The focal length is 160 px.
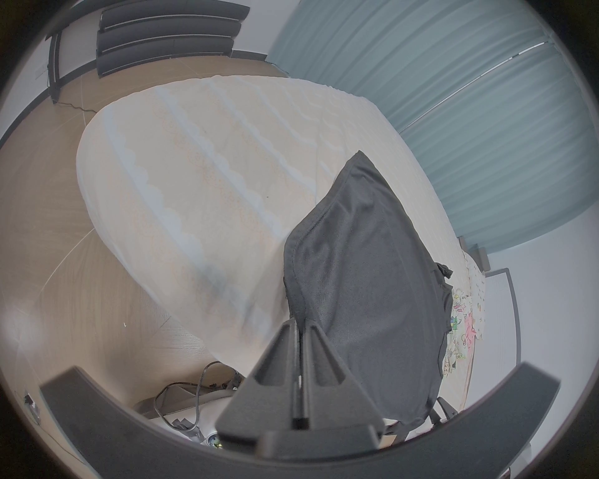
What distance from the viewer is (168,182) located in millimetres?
119

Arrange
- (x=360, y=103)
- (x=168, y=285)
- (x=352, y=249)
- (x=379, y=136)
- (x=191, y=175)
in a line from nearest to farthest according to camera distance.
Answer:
(x=168, y=285), (x=191, y=175), (x=352, y=249), (x=379, y=136), (x=360, y=103)

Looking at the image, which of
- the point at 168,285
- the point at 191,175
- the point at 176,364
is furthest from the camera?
the point at 176,364

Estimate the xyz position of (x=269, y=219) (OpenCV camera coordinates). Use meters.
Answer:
(-0.030, -0.021, 0.164)

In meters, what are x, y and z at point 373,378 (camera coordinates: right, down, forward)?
(0.100, 0.185, 0.162)

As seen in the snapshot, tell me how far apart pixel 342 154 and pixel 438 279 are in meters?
0.455

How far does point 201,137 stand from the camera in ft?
0.481

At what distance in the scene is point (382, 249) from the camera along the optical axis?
24.8 centimetres

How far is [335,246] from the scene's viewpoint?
188 millimetres

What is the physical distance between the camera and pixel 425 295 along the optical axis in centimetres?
30.5

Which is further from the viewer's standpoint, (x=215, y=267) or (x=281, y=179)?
(x=281, y=179)

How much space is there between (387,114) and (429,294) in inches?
60.80

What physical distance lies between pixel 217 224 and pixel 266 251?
5.1 cm

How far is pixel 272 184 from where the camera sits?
0.180 metres

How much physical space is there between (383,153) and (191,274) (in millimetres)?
615

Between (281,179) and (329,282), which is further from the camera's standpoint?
(281,179)

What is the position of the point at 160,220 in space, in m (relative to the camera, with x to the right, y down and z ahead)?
(-0.115, -0.016, 0.110)

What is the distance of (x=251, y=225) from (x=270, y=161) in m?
0.094

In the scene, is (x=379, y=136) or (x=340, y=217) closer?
(x=340, y=217)

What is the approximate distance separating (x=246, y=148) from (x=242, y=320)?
188mm

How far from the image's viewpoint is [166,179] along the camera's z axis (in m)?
0.118

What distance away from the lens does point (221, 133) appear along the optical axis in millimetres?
162

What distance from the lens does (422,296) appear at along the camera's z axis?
0.297 metres
